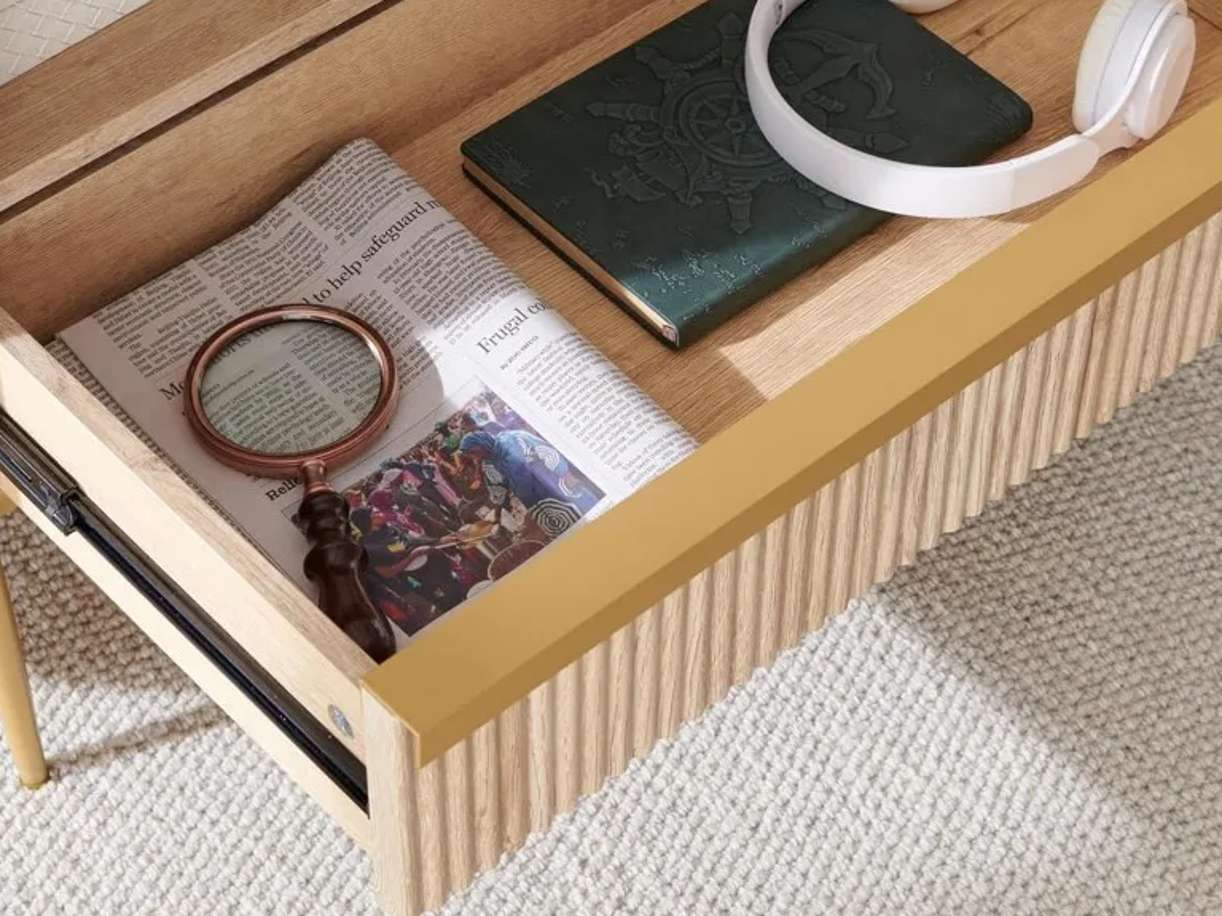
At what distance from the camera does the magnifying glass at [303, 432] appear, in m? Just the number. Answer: 1.531
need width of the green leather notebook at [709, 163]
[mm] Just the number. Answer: 123
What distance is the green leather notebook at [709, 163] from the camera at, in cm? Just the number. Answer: 163.5
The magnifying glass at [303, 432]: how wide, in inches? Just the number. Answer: 3.0
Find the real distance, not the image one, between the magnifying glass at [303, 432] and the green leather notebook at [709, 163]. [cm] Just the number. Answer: 22.5
